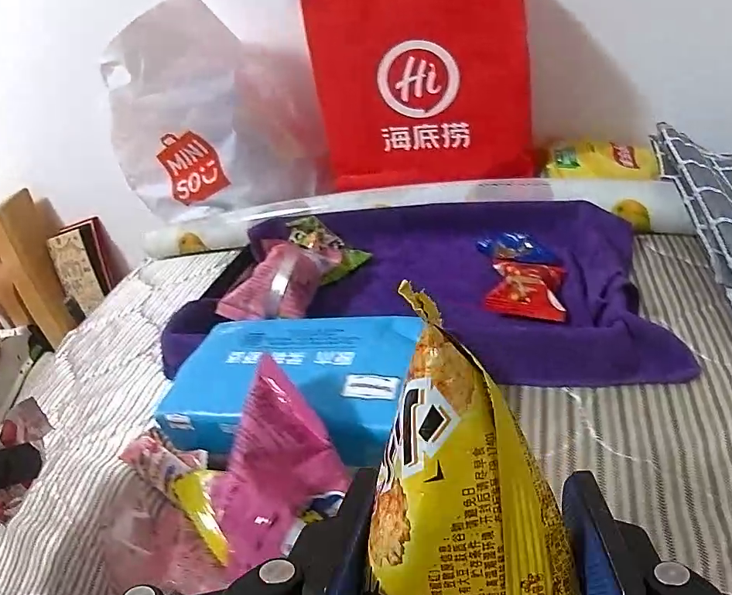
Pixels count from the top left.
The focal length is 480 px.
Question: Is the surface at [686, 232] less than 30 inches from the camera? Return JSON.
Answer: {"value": true}

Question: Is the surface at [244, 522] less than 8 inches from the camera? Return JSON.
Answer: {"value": true}

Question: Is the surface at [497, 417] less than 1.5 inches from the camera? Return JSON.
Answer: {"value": false}

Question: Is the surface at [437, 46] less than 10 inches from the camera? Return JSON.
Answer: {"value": false}

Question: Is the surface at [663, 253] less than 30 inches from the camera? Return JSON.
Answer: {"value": true}

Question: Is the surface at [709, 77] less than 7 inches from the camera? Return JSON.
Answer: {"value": false}

